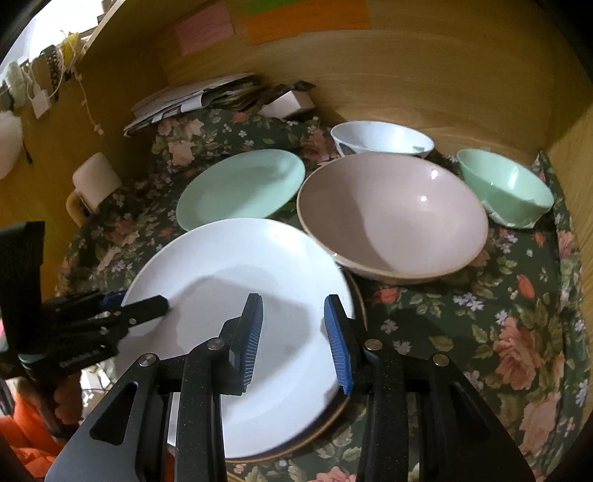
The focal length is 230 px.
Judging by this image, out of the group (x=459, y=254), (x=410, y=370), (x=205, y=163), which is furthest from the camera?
(x=205, y=163)

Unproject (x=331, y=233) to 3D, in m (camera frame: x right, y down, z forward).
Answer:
(0.033, -0.010, 0.184)

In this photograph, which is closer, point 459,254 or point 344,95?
point 459,254

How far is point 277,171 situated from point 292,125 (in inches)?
2.90

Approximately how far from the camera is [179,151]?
1.118 feet

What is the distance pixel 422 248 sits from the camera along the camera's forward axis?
0.184 meters

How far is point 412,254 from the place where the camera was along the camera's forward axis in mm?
185

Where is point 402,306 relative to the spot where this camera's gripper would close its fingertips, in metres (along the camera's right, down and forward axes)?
(0.082, 0.009, 0.023)

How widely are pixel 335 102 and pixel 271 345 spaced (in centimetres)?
37.0

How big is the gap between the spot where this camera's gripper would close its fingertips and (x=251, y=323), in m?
0.042

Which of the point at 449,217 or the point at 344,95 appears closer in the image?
the point at 449,217

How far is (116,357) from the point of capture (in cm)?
12.4

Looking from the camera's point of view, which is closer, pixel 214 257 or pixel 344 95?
pixel 214 257

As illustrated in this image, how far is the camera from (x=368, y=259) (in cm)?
19.0

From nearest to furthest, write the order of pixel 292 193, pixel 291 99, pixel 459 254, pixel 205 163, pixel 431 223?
1. pixel 459 254
2. pixel 431 223
3. pixel 292 193
4. pixel 291 99
5. pixel 205 163

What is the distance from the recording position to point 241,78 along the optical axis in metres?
0.296

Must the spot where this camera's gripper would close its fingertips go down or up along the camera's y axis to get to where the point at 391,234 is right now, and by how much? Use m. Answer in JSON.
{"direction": "up", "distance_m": 0.047}

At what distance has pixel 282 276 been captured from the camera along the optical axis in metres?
0.177

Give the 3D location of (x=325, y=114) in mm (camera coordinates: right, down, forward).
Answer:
(62, -229, 353)

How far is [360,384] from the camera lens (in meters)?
0.063

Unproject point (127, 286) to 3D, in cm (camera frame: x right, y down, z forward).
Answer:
(-19.8, 4.9, 22.4)

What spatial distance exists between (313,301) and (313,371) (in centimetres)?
5.0

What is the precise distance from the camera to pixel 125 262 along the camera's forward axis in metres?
0.256

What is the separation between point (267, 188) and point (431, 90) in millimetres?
295

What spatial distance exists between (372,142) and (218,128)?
23.9 centimetres

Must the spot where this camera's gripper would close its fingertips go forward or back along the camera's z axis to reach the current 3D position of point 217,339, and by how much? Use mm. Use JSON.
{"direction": "back", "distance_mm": 50}

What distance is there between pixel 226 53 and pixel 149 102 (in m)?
0.209
